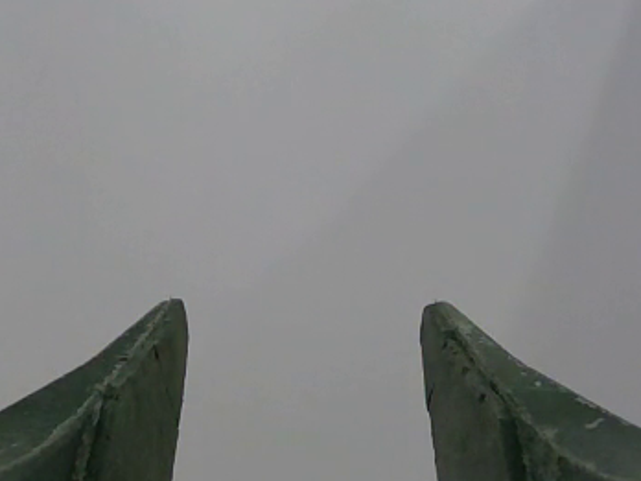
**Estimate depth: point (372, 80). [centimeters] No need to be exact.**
Roughly 54 centimeters from the viewpoint.

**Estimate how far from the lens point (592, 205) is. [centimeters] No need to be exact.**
Around 58 centimeters.

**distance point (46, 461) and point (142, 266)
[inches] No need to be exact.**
approx 15 inches

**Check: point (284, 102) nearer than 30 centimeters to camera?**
No.

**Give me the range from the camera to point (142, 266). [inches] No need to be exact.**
Depth: 17 inches.

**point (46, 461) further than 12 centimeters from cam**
No.

